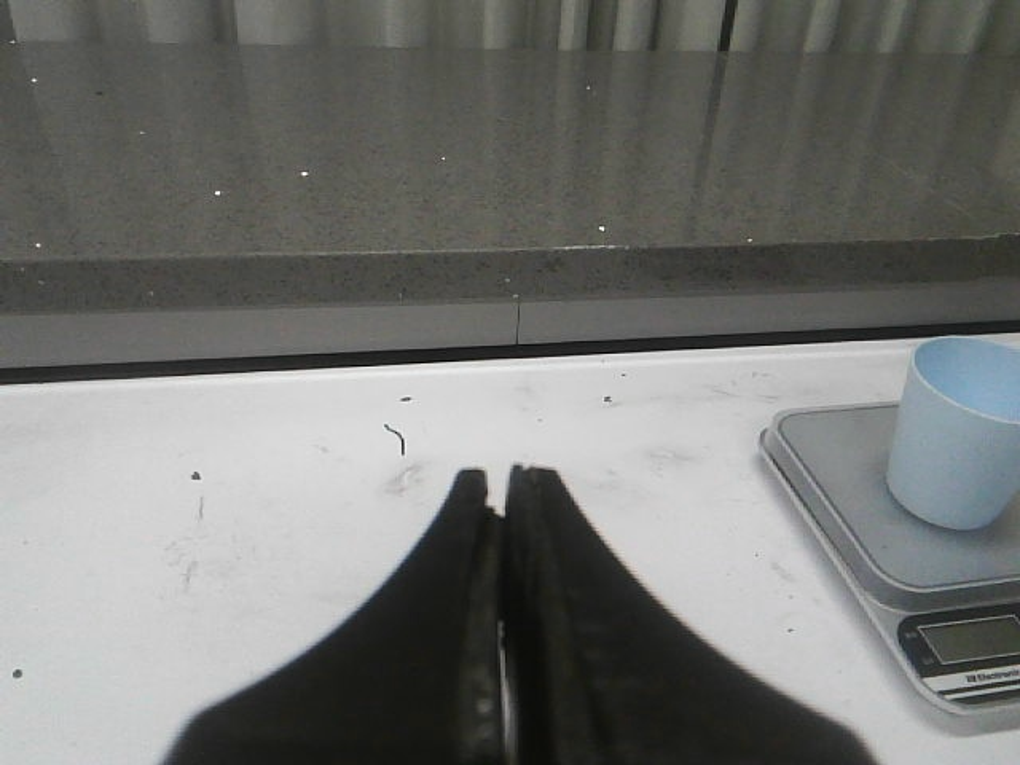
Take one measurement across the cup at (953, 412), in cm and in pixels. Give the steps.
Physical size ≈ 10.0 cm
Edges: (953, 337), (953, 528)
Size in pixels = 528 - 337 = 191 px
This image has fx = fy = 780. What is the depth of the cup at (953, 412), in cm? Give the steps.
Distance = focal length · physical size / size in pixels = 780 · 10.0 / 191 = 40.8 cm
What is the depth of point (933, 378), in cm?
41.8
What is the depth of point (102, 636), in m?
0.386
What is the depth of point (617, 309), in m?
0.600
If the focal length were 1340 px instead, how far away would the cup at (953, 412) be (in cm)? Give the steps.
Distance = focal length · physical size / size in pixels = 1340 · 10.0 / 191 = 70.2 cm
